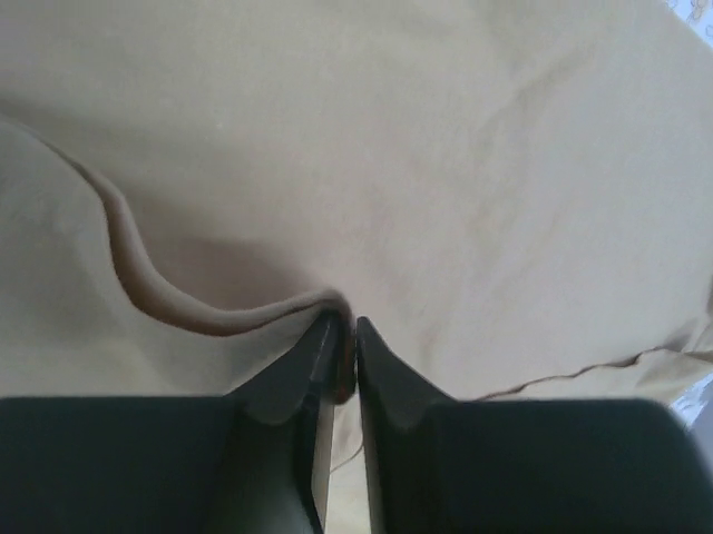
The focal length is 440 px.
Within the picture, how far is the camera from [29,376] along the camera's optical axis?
0.451ft

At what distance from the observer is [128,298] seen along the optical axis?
13.9 cm

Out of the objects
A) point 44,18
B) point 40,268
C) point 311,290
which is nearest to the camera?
point 44,18

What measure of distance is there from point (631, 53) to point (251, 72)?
0.192 meters

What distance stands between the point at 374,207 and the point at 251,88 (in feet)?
0.216

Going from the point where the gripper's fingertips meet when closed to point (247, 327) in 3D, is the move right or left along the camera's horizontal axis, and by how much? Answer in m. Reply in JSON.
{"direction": "left", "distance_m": 0.035}

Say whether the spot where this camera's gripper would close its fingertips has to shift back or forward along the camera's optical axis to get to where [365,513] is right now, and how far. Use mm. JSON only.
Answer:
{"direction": "back", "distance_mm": 82}

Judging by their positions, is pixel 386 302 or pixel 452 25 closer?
pixel 452 25

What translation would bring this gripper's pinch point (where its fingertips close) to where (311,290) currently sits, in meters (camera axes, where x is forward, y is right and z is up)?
(0.027, -0.013, 0.010)

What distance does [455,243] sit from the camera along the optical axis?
207mm

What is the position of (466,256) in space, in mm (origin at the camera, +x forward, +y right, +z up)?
(215, 58, 7)

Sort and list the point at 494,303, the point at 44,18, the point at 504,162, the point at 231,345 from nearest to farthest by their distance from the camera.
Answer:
the point at 44,18
the point at 231,345
the point at 504,162
the point at 494,303

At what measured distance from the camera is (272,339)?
0.157 metres

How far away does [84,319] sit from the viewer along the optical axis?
0.138 m

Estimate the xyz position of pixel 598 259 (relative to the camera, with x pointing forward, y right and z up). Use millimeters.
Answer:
(276, 160, 7)

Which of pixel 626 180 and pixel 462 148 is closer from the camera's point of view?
pixel 462 148

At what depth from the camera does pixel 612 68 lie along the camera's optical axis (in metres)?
0.209

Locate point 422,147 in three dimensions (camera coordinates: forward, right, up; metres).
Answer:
(0.176, 0.030, 0.050)

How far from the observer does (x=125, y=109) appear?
122 mm

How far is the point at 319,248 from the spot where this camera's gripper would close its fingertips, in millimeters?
37

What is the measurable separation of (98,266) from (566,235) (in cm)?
23.3

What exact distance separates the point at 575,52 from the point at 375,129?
10.7 cm

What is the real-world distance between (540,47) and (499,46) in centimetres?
2.4

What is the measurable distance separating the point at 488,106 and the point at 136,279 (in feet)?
0.501

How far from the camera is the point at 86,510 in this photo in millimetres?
29

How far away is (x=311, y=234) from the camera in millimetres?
168

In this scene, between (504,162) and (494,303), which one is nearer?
(504,162)
